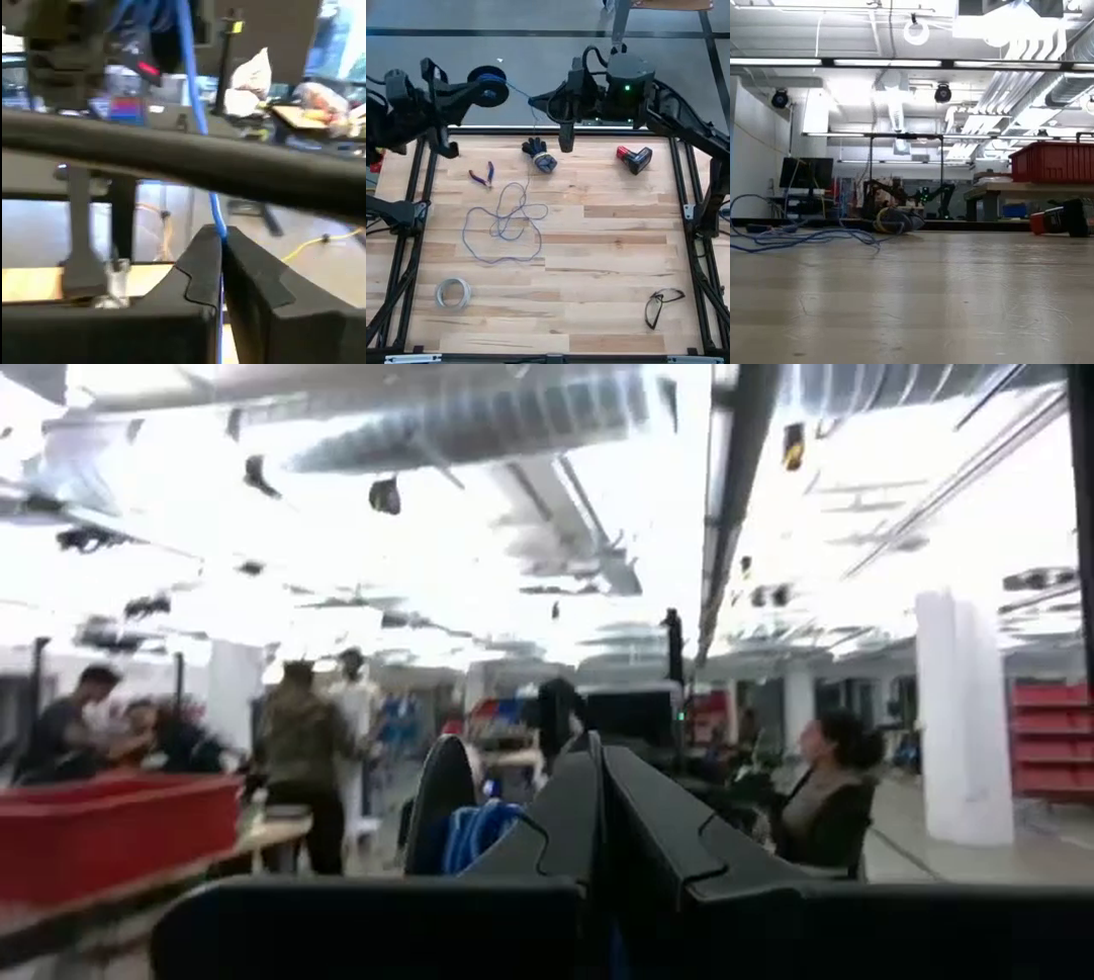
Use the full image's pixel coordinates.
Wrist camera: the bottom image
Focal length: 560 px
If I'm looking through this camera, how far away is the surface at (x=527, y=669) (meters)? ~5.81 m
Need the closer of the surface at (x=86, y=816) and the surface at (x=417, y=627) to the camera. the surface at (x=86, y=816)
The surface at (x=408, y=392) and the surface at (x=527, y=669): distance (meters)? ~3.51 m
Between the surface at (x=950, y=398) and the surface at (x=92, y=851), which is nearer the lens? the surface at (x=92, y=851)
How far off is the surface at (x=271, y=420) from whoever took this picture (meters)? ~2.69 m
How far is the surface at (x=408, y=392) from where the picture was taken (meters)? ~2.56 m
